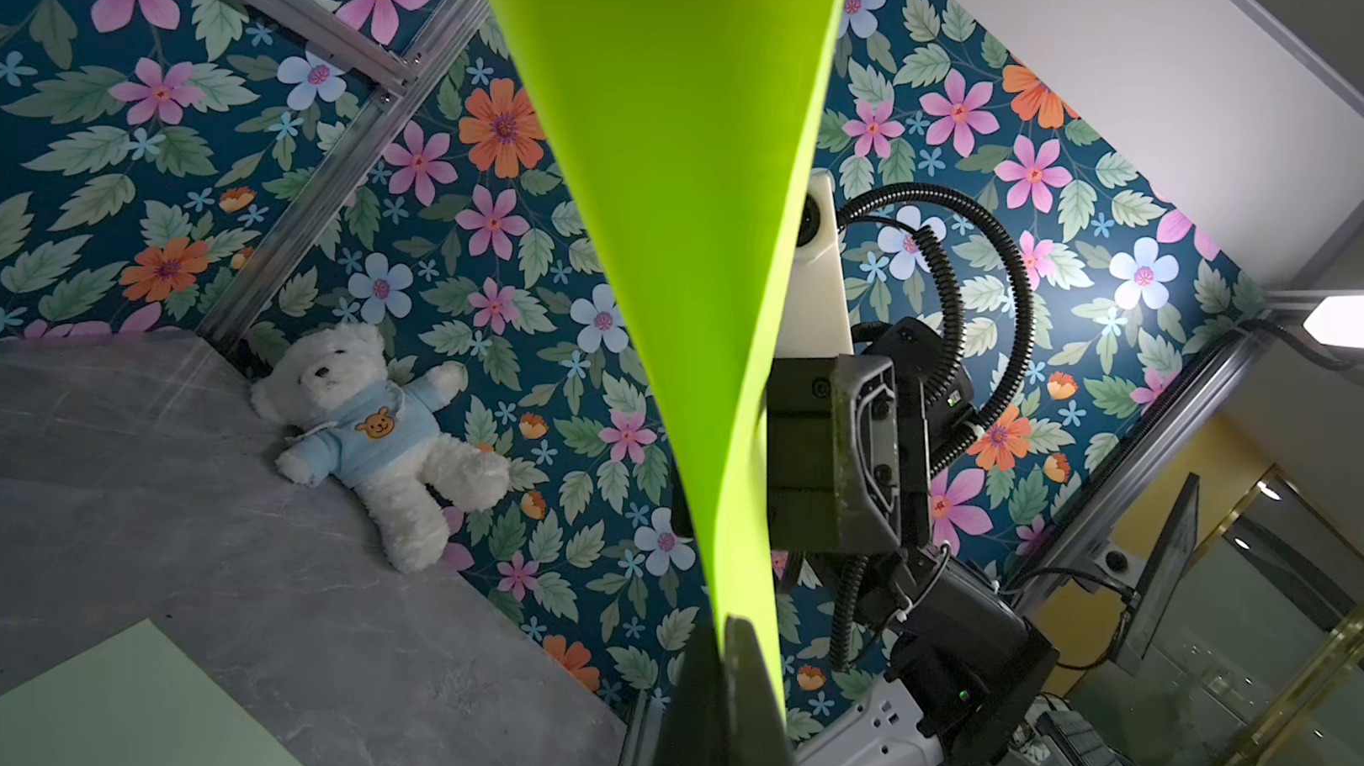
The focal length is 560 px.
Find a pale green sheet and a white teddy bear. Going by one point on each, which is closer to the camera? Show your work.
Pale green sheet: at (115, 742), depth ≈ 37.7 cm
White teddy bear: at (374, 441), depth ≈ 68.4 cm
Depths: 37.7 < 68.4
Closer to the camera: pale green sheet
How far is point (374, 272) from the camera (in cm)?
77.3
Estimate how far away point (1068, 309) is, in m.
0.742
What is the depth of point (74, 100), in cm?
46.3
